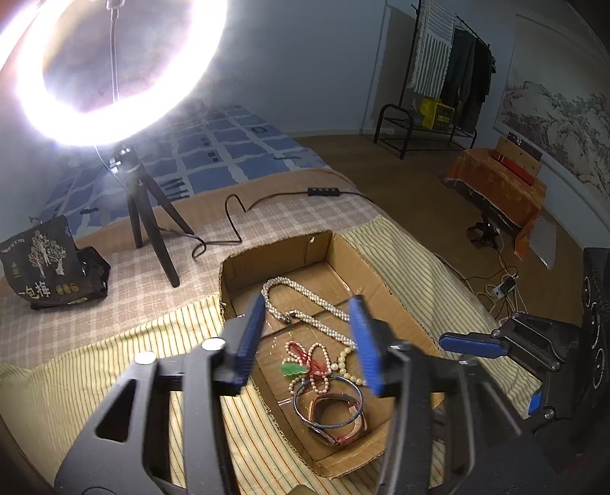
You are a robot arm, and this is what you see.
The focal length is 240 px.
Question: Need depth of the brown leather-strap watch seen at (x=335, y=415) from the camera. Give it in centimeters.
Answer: Looks like 19.8 centimeters.

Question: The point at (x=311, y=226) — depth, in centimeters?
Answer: Maybe 42.8 centimeters.

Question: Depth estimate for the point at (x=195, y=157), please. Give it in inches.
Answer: It's roughly 25.8 inches from the lens.

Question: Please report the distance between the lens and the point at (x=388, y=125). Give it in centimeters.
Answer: 202.8 centimeters.

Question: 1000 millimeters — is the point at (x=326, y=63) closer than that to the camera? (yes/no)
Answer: no

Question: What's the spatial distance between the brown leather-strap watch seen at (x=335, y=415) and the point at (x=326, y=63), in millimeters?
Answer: ~1957 millimeters

